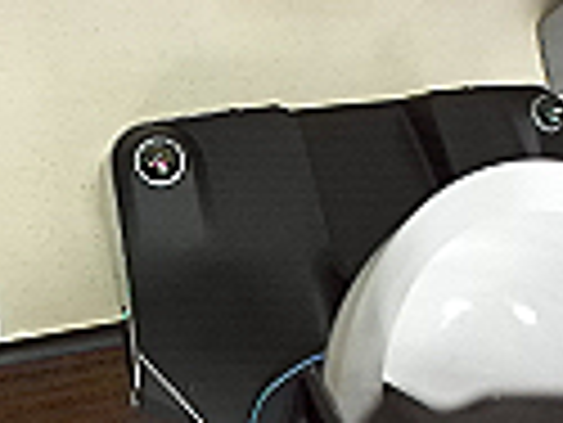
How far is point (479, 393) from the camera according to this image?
17.2 centimetres

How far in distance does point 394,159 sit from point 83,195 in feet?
1.657

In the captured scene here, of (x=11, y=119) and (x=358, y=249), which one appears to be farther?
(x=11, y=119)

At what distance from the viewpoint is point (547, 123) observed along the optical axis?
0.594 metres

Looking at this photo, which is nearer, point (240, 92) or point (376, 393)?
point (376, 393)

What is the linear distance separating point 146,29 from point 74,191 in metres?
0.347

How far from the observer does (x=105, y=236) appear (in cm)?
58.6

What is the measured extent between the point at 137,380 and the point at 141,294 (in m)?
0.083

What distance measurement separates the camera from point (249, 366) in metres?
0.415

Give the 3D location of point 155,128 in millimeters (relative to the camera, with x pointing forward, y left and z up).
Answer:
(453, 142, 94)

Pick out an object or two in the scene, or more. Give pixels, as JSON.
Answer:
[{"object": "round bowl", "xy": [515, 303]}]

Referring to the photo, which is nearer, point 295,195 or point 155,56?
point 295,195

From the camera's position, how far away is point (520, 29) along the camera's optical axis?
35.76 inches

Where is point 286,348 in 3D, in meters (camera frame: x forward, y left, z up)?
(0.427, -0.004, -0.143)

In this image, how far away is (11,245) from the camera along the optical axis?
64.9 centimetres

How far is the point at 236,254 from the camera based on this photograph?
44.4 cm

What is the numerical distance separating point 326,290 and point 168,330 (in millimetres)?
172

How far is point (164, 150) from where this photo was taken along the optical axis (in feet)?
1.467
